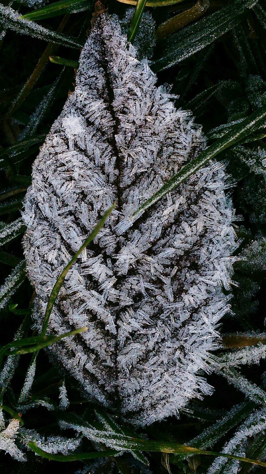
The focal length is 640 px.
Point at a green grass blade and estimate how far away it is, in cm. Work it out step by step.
Pixel: (69, 267)
Endpoints: (40, 333), (113, 204)
Size in the image = √((113 − 40)² + (333 − 204)²) = 148 px
Physical size ≈ 2.3 cm
Depth = focal length × physical size / size in the image = 640 × 2.3 / 148 = 9.9 cm
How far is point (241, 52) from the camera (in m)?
0.125
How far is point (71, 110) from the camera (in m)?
0.100
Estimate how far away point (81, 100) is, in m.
0.099
